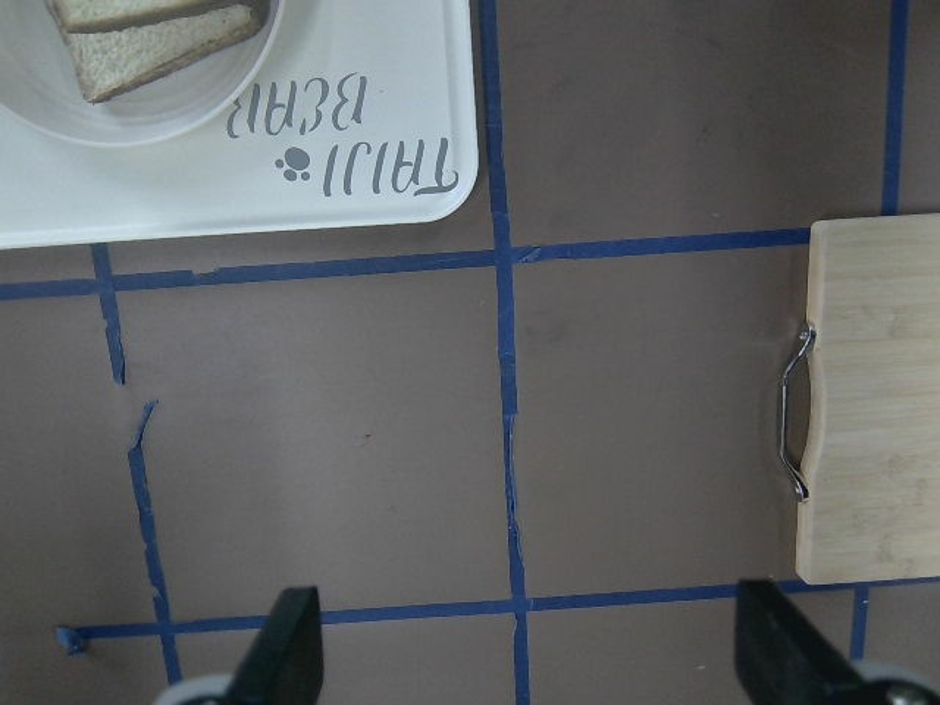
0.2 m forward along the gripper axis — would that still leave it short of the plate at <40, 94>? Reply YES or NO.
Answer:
YES
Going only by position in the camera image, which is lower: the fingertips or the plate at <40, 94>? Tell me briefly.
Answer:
In the camera image, the fingertips appear lower than the plate at <40, 94>.
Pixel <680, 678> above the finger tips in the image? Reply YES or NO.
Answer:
NO.
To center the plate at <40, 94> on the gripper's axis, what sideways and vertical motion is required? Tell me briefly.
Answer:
Go 0.266 m to the left and 0.181 m up.
